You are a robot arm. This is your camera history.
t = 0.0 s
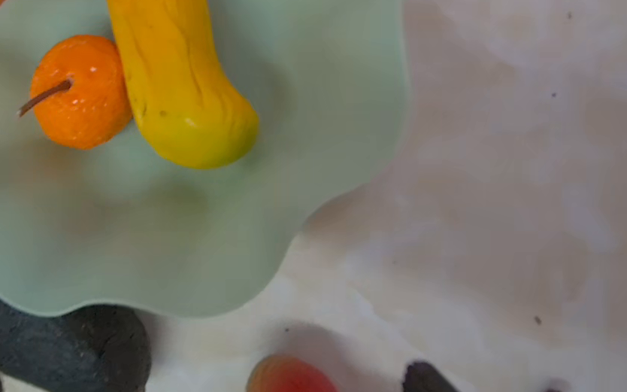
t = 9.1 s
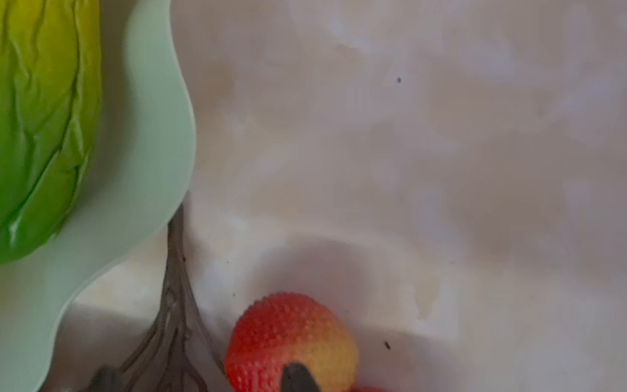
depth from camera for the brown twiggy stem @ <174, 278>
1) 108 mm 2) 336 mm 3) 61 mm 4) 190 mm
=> 4)
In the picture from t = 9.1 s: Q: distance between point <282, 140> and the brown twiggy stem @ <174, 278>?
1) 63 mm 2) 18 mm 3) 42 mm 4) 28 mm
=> 1)
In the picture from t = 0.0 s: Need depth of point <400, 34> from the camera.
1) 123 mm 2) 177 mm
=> 2)
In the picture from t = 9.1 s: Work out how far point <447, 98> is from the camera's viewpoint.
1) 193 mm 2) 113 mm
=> 1)
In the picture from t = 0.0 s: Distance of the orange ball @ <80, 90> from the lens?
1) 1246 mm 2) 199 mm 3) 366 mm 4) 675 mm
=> 2)
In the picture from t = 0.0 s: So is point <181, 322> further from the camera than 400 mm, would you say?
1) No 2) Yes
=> 1)
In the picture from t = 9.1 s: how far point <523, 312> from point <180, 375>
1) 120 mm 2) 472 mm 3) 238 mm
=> 1)
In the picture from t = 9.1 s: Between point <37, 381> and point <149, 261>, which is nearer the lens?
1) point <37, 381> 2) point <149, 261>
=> 1)
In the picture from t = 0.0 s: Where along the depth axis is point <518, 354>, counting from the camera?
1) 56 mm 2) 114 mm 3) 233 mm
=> 3)
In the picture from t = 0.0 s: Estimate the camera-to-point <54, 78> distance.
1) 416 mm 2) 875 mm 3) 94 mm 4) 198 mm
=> 4)
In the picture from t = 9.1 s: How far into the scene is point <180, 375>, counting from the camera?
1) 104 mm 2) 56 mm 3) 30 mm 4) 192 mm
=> 4)
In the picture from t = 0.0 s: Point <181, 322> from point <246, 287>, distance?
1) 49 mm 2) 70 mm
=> 2)
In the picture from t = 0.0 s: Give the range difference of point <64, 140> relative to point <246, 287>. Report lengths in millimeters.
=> 27 mm
